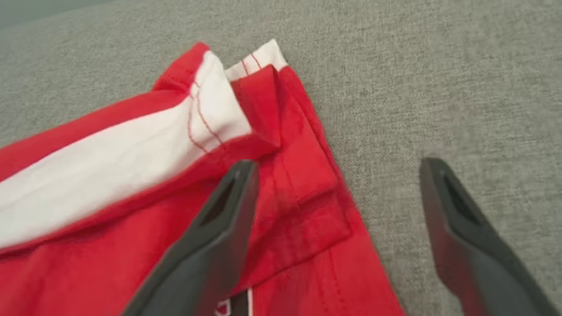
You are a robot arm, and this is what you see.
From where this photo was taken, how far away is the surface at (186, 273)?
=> 3.0 inches
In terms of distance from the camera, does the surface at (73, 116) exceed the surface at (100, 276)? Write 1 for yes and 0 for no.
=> 1
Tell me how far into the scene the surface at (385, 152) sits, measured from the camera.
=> 5.3 inches
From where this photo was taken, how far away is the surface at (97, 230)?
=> 5.3 inches
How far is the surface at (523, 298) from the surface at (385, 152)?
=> 3.0 inches
